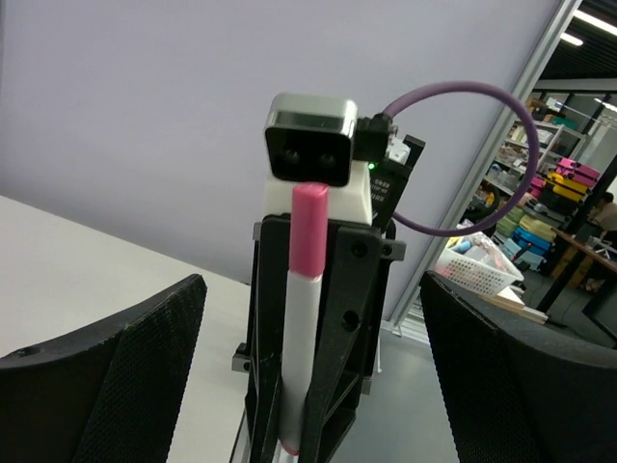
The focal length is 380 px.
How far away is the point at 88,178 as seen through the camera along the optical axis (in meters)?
0.854

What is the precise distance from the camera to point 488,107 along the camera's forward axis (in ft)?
2.474

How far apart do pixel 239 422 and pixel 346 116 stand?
1.641 feet

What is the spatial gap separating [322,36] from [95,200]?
24.47 inches

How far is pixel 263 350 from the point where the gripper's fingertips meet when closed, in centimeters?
4.2

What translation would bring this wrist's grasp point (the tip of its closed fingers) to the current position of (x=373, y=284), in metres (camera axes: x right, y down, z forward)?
(0.030, 0.006, 0.035)

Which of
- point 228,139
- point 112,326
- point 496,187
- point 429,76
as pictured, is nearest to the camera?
point 112,326

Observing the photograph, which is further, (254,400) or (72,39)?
(72,39)

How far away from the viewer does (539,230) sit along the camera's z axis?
170.47 inches

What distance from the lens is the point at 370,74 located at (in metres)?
0.743

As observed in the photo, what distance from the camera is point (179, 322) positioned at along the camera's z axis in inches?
4.82

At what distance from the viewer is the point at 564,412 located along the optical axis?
6.3 centimetres

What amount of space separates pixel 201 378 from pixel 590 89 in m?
5.901

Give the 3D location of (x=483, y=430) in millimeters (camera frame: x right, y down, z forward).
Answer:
(43, 50, 95)

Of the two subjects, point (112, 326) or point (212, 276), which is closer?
point (112, 326)

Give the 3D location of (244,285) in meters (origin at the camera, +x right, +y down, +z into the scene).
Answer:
(-0.157, 0.116, 0.854)

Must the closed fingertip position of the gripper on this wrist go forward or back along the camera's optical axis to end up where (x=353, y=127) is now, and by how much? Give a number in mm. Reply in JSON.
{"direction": "forward", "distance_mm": 19}

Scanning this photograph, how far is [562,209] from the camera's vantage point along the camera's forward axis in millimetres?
4475

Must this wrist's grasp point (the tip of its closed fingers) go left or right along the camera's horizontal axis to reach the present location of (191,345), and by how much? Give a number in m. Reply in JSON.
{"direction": "left", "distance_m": 0.042}

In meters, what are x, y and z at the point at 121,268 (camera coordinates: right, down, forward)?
(-0.378, 0.070, 0.741)

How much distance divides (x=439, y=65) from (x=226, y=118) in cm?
43.9

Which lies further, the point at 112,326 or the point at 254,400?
the point at 254,400

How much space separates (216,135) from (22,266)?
42.8 centimetres

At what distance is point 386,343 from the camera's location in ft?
2.801

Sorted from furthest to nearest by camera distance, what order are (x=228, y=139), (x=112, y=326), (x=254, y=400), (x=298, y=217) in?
1. (x=228, y=139)
2. (x=254, y=400)
3. (x=298, y=217)
4. (x=112, y=326)

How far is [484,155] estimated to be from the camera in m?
0.773

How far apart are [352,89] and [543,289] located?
433.7 centimetres
